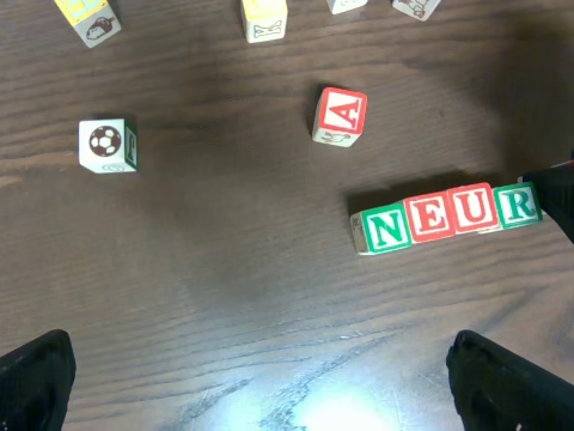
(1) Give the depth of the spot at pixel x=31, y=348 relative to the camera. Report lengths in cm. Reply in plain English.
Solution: I'd say 7.9 cm.
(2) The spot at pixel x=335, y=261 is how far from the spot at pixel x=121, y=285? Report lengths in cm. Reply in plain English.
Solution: Roughly 15.3 cm.
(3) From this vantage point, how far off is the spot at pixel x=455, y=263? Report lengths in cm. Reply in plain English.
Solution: It's 29.0 cm away.
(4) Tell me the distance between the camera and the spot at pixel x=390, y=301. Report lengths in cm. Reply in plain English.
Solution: The spot at pixel x=390, y=301 sits about 28.2 cm away.
